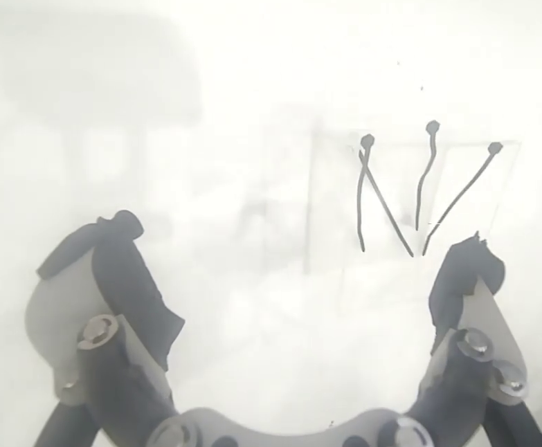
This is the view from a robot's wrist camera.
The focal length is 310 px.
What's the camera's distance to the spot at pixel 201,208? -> 6.6 inches.
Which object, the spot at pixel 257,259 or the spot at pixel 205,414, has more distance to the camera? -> The spot at pixel 257,259.
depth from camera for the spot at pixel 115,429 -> 2.6 inches.
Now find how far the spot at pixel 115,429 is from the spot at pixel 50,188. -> 4.7 inches.
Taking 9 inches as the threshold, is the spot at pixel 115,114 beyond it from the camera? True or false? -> False.
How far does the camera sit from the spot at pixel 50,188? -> 5.8 inches.
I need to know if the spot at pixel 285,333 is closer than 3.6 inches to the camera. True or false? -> False.
